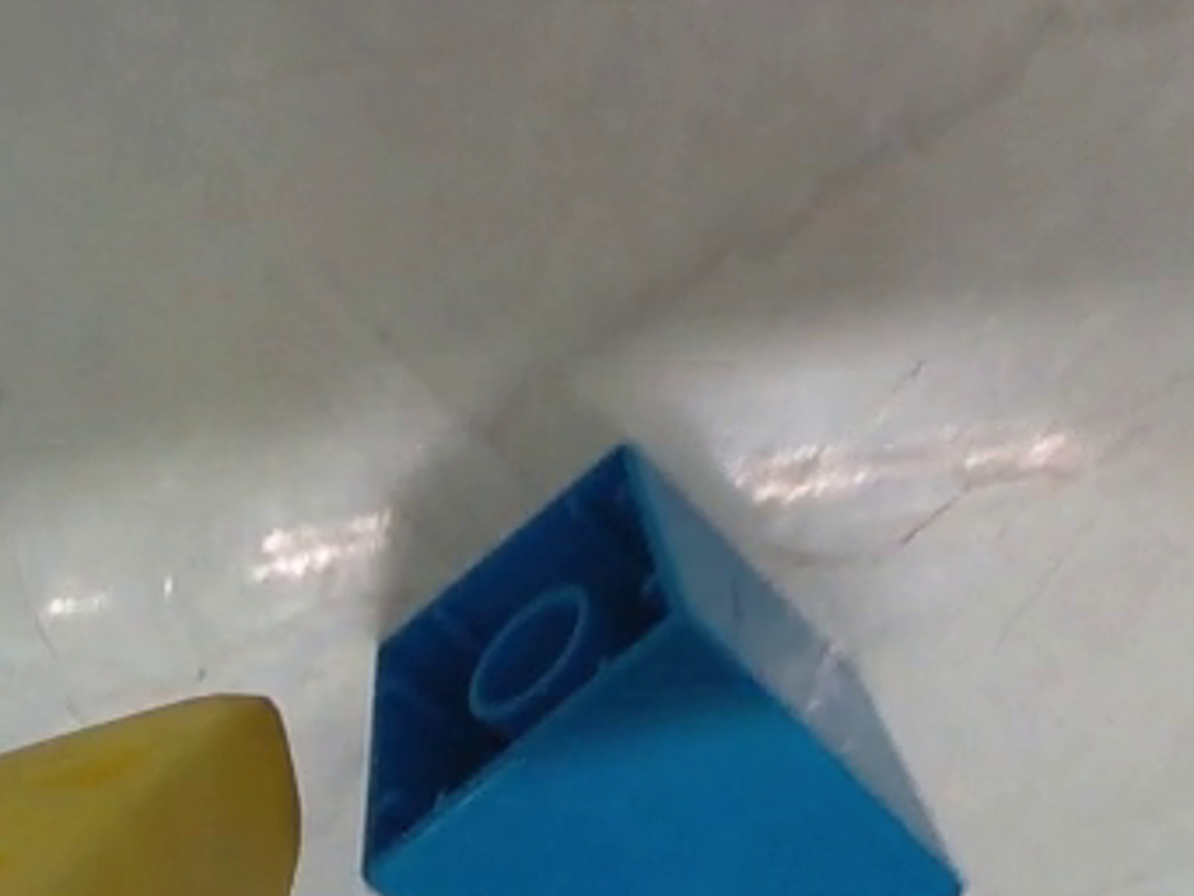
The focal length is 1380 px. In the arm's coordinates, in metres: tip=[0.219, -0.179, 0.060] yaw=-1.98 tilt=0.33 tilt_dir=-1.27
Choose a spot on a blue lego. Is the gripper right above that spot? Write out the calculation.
Blue lego: pixel (642, 799)
Going straight down, the gripper lands at: (748, 690)
Offset right in the image ≈ -0.008 m
Offset up in the image ≈ -0.009 m
Image right, in the arm's axes = (cos(yaw), sin(yaw)) = (cos(-1.98), sin(-1.98)) = (-0.398, -0.917)
Image up, in the arm's axes = (-sin(yaw), cos(yaw)) = (0.917, -0.398)
Move = offset right * image right + offset up * image up = -0.008 * (-0.398, -0.917) + (-0.009) * (0.917, -0.398) = (-0.005, 0.011) m
Goal = tip + move = (0.219, -0.179) + (-0.005, 0.011) = (0.214, -0.168) m
Distance to move = sqrt((-0.005)^2 + 0.011^2) = 0.012 m
Lined up (within 0.02 m)? 0.012 < 0.02, so yes
